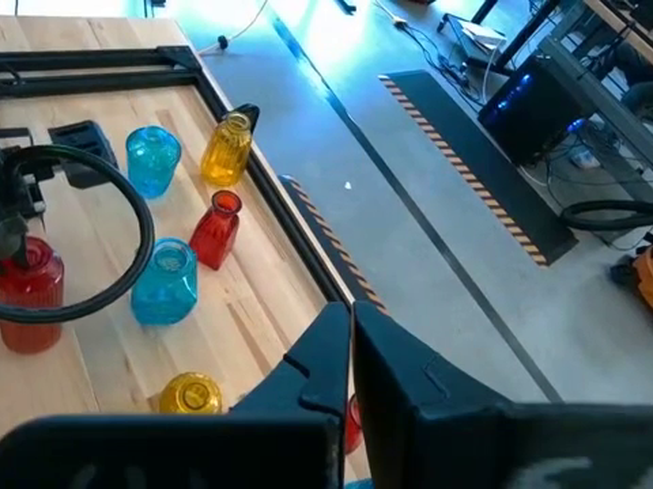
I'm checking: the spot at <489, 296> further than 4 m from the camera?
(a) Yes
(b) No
b
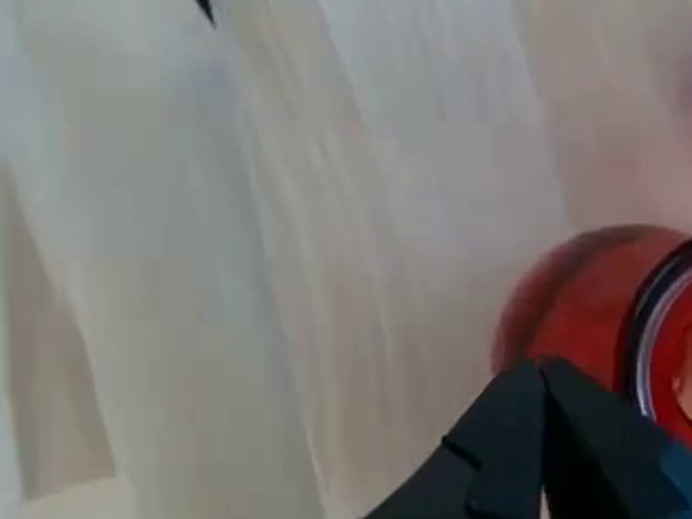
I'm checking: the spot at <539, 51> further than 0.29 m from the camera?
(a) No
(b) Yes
a
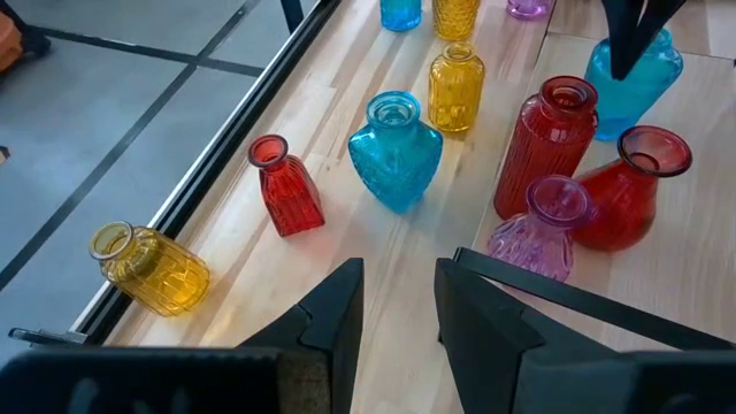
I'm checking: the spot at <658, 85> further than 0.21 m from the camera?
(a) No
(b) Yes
b
